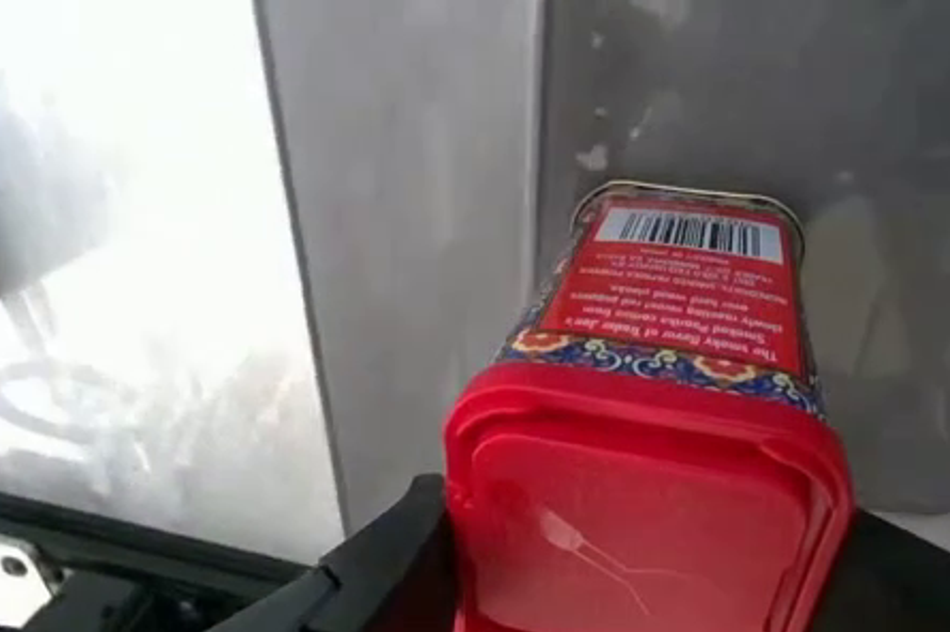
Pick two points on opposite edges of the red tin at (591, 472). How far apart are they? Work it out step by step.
Actual size ≈ 4.5 cm
Edges: (447, 472), (848, 472)
Size in the image = 848 − 447 = 401 px
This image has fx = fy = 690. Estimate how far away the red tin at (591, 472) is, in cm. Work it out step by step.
Depth = focal length × actual size / size in the image = 690 × 4.5 / 401 = 7.7 cm
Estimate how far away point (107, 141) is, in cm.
17.3
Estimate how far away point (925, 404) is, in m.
0.173
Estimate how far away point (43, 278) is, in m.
0.204
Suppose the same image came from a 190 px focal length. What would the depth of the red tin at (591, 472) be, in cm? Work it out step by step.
Depth = focal length × actual size / size in the image = 190 × 4.5 / 401 = 2.1 cm
